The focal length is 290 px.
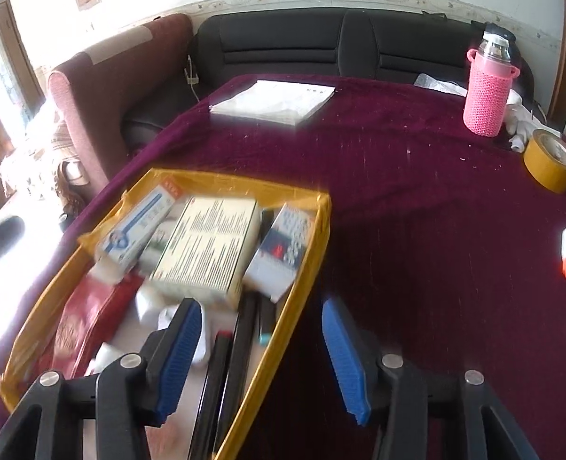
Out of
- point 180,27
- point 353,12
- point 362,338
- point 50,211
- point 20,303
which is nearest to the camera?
point 362,338

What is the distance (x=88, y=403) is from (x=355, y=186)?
33.0 cm

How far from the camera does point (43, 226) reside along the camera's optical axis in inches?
57.45

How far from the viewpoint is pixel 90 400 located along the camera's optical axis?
0.057 m

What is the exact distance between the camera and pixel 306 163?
1.232ft

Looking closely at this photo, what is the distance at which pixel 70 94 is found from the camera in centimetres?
86.6

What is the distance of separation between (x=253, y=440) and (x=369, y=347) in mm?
148

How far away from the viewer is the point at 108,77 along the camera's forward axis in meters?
1.005

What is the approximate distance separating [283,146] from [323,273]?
0.218 m

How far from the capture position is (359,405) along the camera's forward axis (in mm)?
66

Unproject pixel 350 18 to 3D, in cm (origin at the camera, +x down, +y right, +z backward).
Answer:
(-100.6, 34.6, -108.7)

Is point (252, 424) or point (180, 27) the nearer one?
point (252, 424)

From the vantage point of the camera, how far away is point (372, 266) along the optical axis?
0.856ft

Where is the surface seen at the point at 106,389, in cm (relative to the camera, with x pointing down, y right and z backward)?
(4.1, -4.5, -5.6)

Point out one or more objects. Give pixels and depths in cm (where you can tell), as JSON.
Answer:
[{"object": "pink-sleeved bottle", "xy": [489, 89], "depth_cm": 34.1}, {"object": "yellow tray", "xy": [238, 181], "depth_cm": 29.7}, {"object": "large white medicine box", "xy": [207, 249], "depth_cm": 23.3}, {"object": "tape roll", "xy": [550, 162]}]

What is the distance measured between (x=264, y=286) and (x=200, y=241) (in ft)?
0.225

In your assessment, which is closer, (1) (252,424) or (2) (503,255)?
(1) (252,424)

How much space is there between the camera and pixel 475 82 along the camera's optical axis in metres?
0.357
